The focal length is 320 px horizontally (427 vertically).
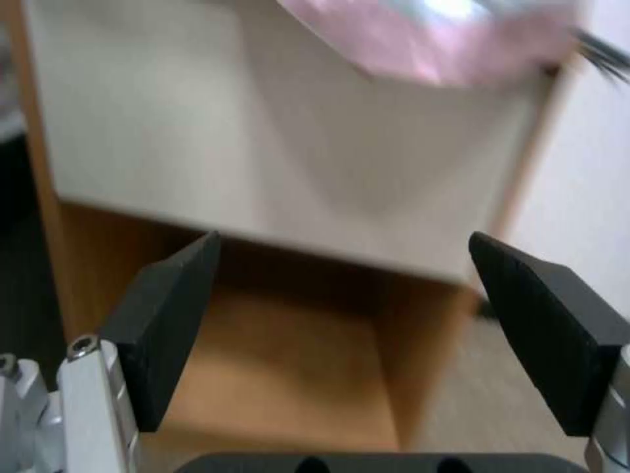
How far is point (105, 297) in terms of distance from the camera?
0.351 meters

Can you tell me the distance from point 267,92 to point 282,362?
12.72 inches

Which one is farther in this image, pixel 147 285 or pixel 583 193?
pixel 583 193

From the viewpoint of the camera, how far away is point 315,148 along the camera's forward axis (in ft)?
0.788

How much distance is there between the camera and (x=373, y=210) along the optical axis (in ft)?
0.866

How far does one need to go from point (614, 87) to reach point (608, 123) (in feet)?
0.173

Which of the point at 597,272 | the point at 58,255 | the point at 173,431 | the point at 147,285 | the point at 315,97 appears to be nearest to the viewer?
the point at 147,285

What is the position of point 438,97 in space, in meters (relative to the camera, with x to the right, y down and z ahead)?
(0.087, -0.074, 0.227)

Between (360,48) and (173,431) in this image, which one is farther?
(173,431)

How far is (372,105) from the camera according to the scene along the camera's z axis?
228 millimetres

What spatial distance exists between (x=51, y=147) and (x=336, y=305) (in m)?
0.428

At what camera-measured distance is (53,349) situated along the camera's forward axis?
1.431ft

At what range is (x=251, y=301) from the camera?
531 mm

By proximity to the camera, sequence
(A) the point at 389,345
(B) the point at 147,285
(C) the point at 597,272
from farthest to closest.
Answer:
(C) the point at 597,272 > (A) the point at 389,345 > (B) the point at 147,285

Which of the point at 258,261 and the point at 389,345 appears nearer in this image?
the point at 389,345

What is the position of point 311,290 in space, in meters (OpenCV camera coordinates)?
(-0.008, 0.073, 0.577)

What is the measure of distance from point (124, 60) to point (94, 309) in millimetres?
217

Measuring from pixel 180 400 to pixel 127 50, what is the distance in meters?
0.313

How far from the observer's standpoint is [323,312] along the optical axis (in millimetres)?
548

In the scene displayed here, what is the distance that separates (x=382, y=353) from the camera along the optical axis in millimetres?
495

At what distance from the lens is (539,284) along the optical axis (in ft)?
0.292

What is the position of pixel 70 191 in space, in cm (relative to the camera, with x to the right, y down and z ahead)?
(-19.1, -2.6, 24.6)

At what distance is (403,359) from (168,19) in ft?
1.249
